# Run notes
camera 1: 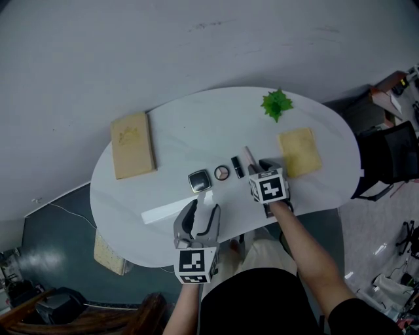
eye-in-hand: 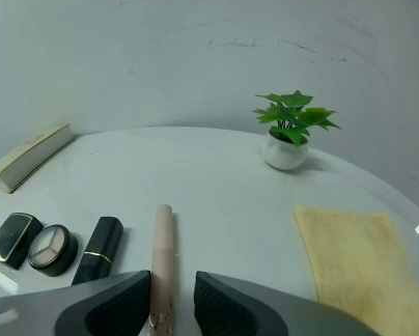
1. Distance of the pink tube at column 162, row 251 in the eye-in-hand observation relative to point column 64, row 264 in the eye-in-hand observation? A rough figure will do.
about 0.09 meters
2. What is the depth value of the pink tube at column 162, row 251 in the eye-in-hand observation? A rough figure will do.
about 0.11 meters
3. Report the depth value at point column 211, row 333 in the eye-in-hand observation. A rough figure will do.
about 0.07 meters
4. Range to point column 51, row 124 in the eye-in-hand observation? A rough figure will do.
about 0.31 meters
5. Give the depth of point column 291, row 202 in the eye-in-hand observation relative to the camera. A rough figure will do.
about 0.17 meters
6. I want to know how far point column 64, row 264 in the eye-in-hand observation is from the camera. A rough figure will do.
about 0.08 meters
